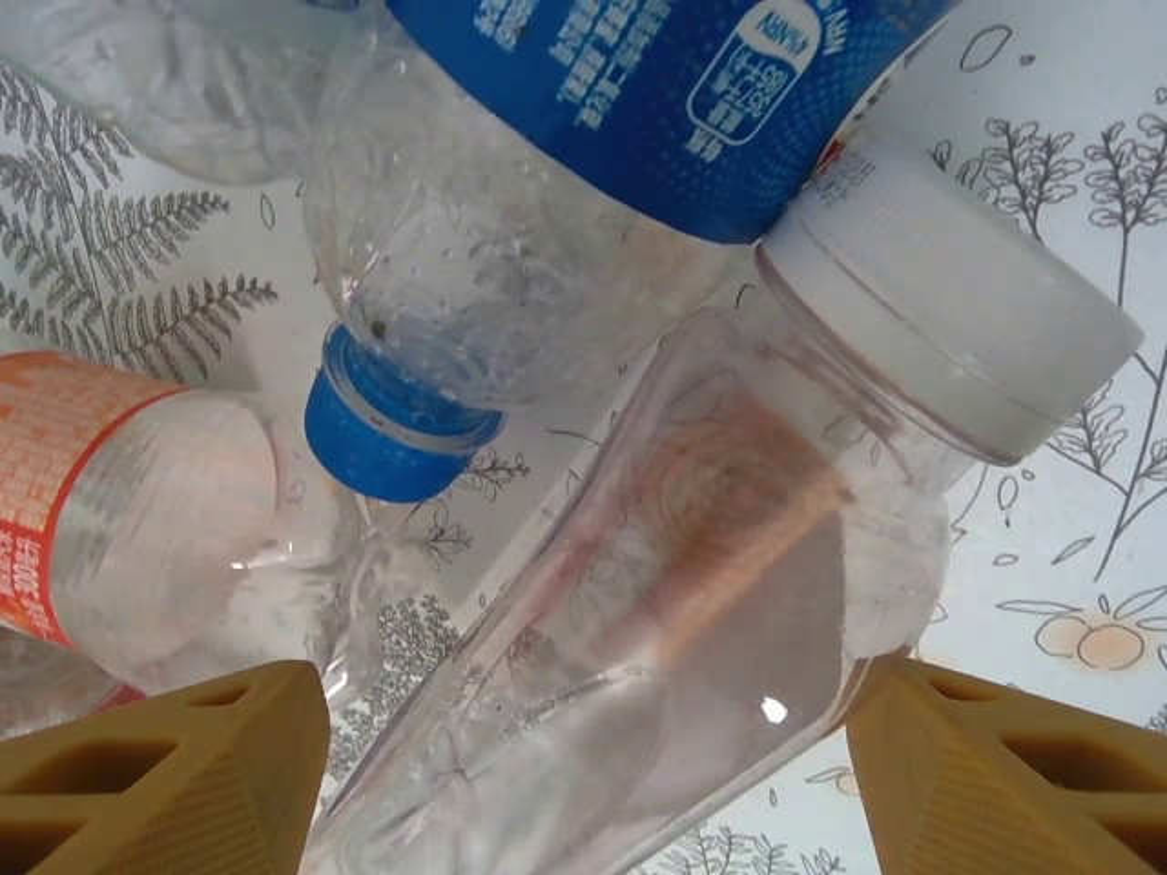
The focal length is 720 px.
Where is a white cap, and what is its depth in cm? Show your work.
Location: (941, 296)
Endpoints: (811, 184), (1078, 407)
Size in the image = sqrt((1078 - 811)^2 + (407 - 184)^2) = 348 px
True size: about 3.7 cm
Depth = focal length * true size / size in the image = 720 * 3.7 / 348 = 7.7 cm
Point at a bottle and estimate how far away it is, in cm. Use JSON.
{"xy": [540, 177], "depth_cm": 7.2}
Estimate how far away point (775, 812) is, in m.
0.177
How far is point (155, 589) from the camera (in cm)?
13.8
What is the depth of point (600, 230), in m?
0.076
